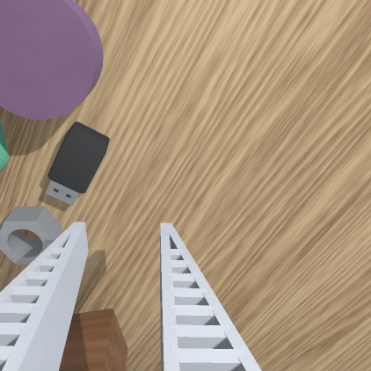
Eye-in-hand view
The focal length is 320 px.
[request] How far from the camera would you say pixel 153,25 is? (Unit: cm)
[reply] Estimated at 12.2 centimeters.
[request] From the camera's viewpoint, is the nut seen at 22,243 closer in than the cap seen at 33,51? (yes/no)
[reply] no
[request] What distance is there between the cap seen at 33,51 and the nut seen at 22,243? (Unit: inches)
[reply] roughly 3.9 inches
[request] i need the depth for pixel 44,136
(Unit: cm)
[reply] Its depth is about 13.8 centimeters.
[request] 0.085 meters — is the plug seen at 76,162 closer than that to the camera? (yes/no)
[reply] no
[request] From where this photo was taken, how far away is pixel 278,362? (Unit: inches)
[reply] It's 8.7 inches away.
